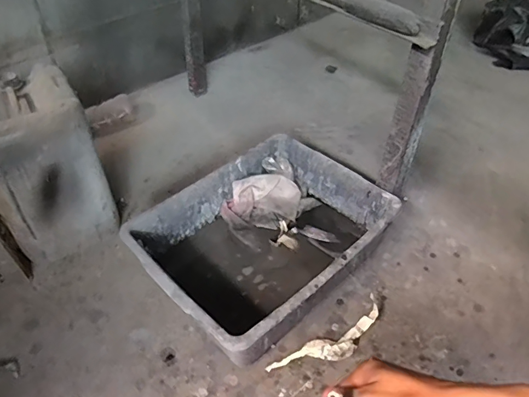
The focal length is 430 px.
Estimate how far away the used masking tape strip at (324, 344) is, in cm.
68.0
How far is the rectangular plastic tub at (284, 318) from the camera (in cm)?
76.8
